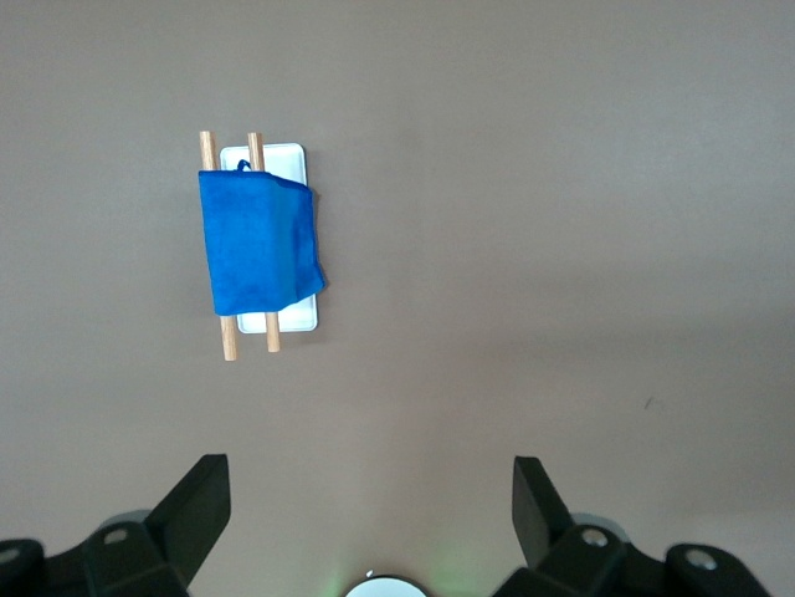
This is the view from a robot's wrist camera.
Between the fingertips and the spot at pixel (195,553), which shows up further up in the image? the fingertips
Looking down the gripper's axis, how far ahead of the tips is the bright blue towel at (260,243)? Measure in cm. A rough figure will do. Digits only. 36
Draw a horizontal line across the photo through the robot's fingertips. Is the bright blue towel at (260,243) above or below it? above
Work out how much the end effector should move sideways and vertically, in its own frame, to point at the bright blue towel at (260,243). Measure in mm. left by 142; up by 96
